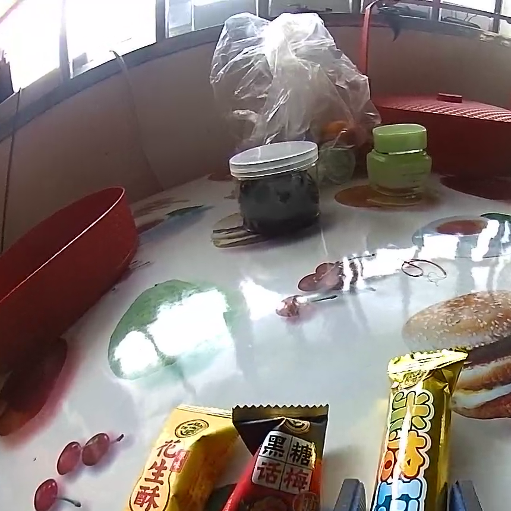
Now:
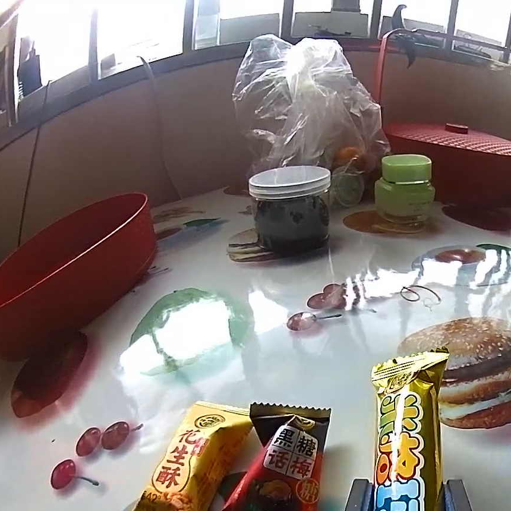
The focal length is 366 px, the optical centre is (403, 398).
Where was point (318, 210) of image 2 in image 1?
[306, 187]
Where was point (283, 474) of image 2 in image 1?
[276, 489]
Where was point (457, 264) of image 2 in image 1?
[459, 235]
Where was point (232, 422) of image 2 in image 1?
[216, 428]
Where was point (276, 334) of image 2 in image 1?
[267, 323]
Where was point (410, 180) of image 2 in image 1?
[405, 149]
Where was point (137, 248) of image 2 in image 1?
[115, 243]
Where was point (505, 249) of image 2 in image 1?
[509, 218]
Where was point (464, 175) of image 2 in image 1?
[462, 144]
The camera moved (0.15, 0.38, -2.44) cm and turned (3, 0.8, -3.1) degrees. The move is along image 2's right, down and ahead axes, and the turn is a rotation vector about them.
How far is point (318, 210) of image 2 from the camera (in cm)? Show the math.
Match in image 1: (306, 187)
Lens distortion: too large to triangulate
Depth: about 27.6 cm
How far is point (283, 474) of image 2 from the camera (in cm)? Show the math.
Match in image 1: (276, 489)
Lens distortion: too large to triangulate
Depth: about 13.6 cm
